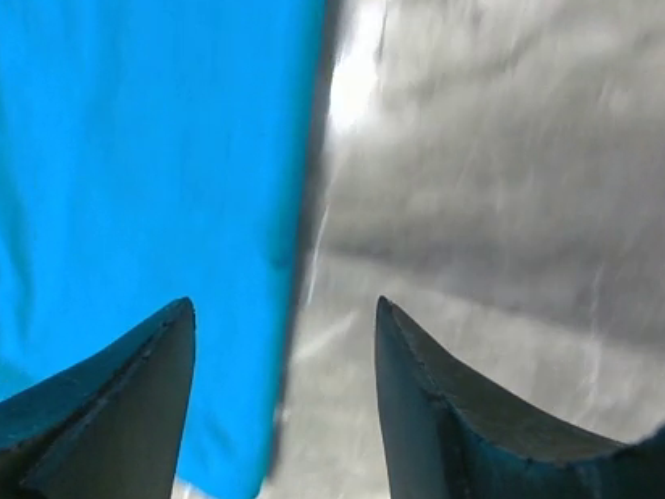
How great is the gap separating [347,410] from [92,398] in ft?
0.385

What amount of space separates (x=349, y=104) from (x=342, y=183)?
0.020 metres

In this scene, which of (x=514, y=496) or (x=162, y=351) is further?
(x=162, y=351)

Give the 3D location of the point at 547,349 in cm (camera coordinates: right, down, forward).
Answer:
(5.3, 2.5, 15.8)

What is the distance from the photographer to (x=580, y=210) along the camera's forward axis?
13.8cm

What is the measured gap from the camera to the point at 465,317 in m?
0.162

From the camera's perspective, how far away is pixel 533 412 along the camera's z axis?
0.086 m

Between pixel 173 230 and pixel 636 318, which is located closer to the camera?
pixel 636 318

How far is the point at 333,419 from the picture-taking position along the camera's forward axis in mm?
199

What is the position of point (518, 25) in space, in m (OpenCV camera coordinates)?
(0.036, -0.044, 0.124)

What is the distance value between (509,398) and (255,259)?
9.8 cm

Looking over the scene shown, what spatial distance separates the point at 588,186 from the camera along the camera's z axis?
13.5 centimetres

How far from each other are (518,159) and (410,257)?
0.037 m

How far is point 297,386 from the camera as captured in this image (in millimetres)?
198

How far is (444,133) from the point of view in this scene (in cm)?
14.0

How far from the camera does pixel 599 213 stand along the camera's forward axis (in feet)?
0.450

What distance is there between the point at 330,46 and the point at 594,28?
54 mm

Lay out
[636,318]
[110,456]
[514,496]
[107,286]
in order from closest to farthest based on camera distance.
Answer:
[514,496], [110,456], [636,318], [107,286]

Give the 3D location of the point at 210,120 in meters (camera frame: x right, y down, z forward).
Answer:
(-0.031, -0.033, 0.158)

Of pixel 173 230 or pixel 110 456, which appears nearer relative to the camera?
pixel 110 456

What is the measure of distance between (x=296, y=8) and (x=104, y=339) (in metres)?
0.137

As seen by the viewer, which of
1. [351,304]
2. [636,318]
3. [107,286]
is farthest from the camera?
[107,286]

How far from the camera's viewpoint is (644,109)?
0.406ft
